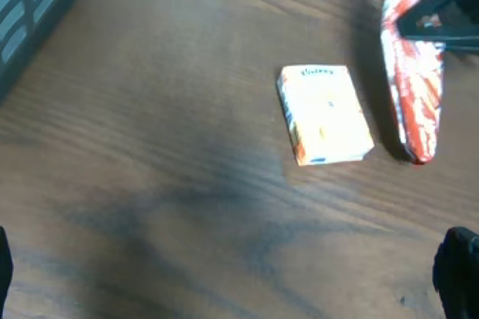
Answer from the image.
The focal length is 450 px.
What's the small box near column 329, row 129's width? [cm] 5.5 centimeters.
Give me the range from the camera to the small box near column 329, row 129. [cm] 31.9 centimeters.
